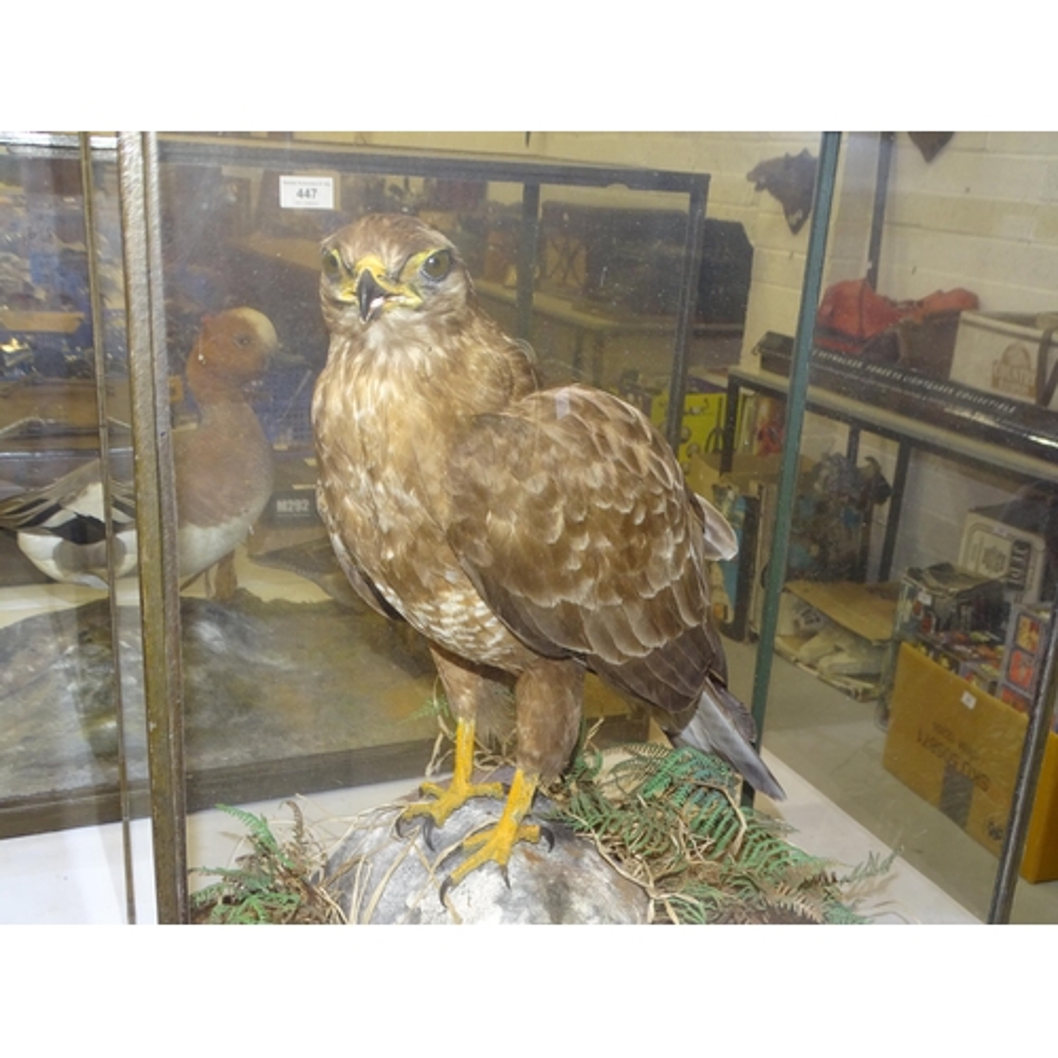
Along the viewing direction, how far away is the rock @ x=483, y=891? -> About 1.031 m.
